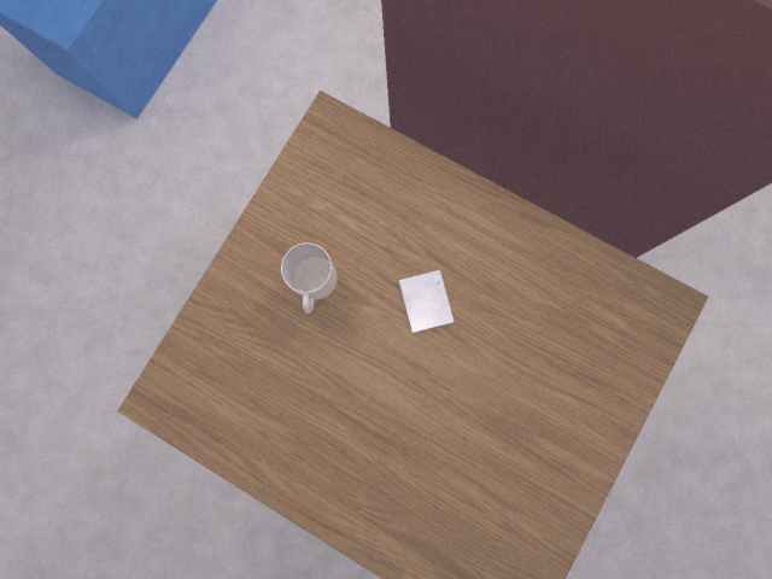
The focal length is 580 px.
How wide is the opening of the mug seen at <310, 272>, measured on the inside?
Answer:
82 mm
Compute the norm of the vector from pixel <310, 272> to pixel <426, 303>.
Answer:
220 mm
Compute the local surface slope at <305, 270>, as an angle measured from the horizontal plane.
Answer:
1°
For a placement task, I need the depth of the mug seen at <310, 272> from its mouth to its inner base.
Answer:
94 mm
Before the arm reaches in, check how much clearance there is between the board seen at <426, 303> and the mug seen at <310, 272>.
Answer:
113 mm
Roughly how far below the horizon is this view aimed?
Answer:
81°
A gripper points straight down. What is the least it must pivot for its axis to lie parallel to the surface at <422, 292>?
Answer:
90°
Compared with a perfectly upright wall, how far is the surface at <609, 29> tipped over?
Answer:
0°
